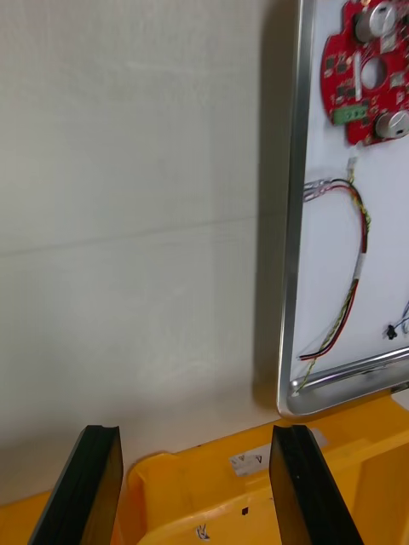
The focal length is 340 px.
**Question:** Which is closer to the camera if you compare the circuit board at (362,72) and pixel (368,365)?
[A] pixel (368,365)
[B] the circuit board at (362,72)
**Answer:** B

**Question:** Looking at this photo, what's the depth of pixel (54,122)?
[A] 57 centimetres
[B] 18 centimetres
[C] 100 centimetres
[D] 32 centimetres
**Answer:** B

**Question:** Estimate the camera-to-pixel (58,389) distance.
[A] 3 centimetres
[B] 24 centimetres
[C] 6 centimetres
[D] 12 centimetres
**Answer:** B

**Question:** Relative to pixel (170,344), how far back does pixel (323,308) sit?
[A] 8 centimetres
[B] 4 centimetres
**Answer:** B

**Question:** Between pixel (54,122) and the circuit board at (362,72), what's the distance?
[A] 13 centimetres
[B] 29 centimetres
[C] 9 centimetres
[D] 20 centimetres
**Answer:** D

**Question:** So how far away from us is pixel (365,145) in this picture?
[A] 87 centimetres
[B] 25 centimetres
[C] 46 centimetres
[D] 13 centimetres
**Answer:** B

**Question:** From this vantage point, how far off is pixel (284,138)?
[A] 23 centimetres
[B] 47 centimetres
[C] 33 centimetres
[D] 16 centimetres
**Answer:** A

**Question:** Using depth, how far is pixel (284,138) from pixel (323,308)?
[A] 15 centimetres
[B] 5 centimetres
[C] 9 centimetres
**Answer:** A

